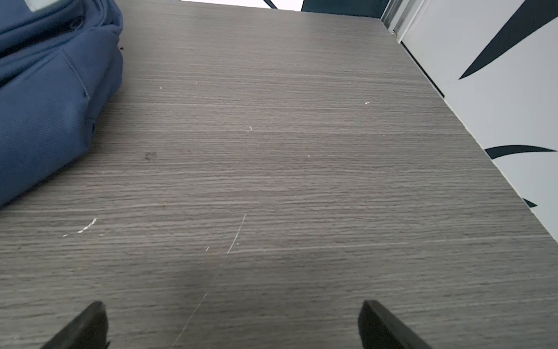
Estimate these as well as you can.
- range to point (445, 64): 392 mm
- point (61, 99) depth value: 134 mm
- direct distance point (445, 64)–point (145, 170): 414 mm
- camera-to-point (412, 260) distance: 188 mm
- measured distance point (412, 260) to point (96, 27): 259 mm
